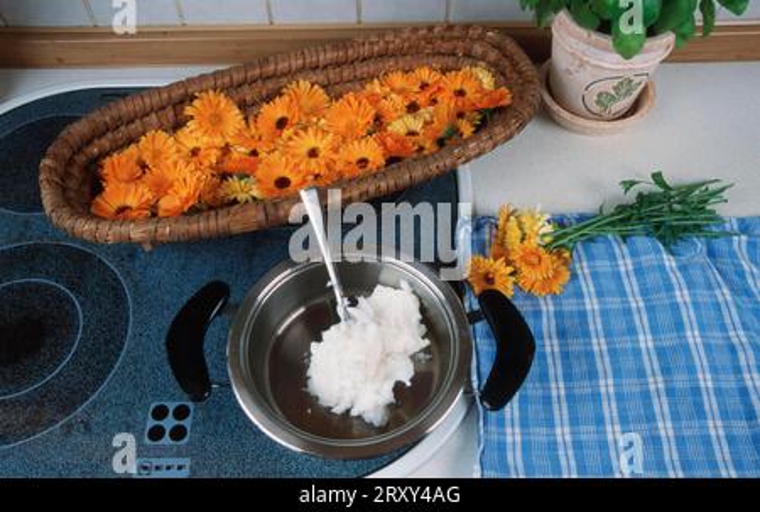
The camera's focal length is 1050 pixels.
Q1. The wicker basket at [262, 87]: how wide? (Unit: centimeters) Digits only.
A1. 16.5

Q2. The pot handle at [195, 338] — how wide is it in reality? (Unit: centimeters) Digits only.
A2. 3.1

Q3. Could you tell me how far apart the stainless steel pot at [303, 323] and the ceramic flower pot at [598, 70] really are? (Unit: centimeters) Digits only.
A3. 38.0

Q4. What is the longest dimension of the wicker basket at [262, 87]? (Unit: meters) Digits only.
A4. 0.507

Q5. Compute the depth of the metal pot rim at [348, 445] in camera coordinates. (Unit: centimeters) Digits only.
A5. 86.0

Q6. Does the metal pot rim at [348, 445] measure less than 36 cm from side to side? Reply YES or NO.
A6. YES

